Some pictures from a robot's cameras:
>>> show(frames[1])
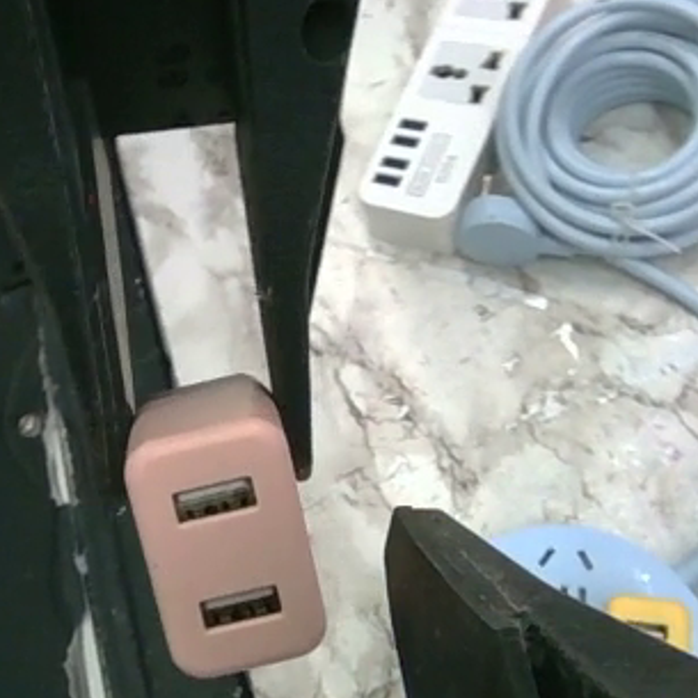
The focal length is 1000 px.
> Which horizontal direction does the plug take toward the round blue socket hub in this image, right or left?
right
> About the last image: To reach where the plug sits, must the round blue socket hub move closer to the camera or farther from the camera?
closer
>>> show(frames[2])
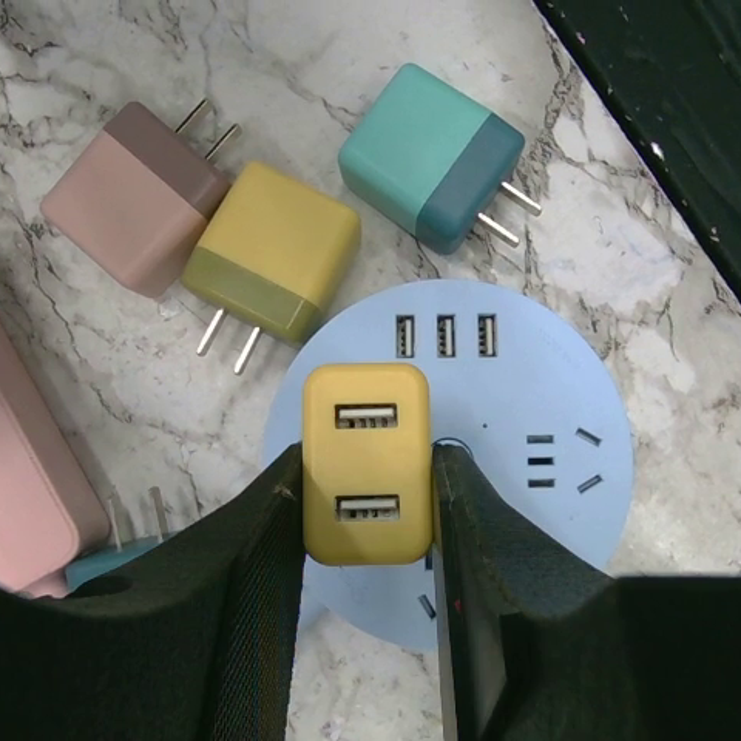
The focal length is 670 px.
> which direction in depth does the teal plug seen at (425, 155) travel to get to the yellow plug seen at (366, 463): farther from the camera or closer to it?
closer
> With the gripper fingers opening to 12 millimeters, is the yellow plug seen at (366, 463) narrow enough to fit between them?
No.
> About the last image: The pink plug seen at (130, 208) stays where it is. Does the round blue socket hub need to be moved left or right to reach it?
left
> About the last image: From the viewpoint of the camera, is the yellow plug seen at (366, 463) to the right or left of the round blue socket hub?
left
